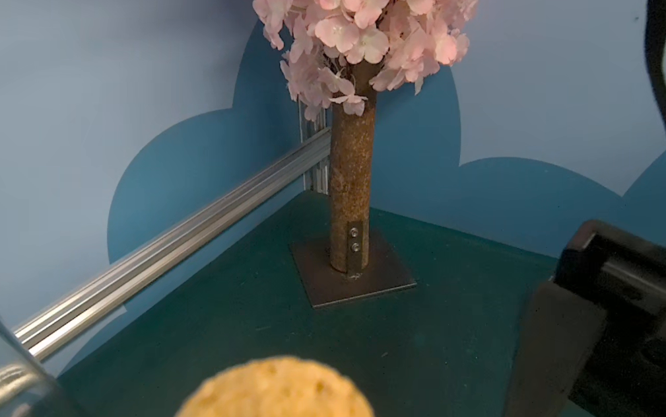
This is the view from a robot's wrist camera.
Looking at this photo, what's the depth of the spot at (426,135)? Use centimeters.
approximately 72.9 centimeters
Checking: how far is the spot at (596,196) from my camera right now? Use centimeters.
approximately 64.3 centimeters
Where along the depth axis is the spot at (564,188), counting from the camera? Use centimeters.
approximately 66.1 centimeters
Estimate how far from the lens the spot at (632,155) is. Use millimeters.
approximately 603 millimeters
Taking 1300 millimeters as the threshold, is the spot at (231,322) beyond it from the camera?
no
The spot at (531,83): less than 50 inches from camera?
yes
